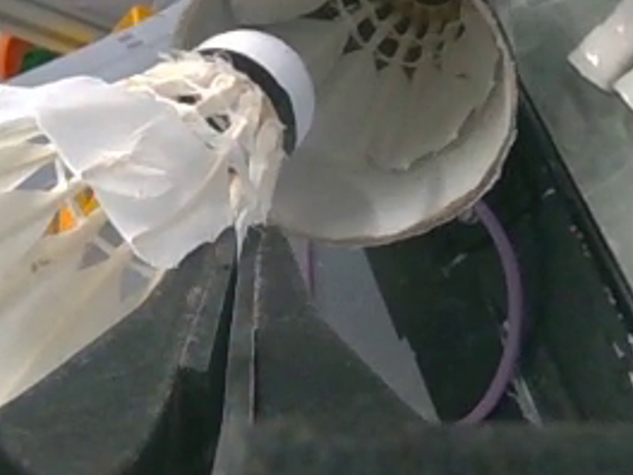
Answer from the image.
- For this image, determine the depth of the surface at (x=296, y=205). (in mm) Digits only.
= 203
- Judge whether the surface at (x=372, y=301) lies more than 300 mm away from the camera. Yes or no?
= Yes.
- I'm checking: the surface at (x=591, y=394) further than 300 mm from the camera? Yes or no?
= Yes.
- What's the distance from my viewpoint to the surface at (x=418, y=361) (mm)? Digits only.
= 591
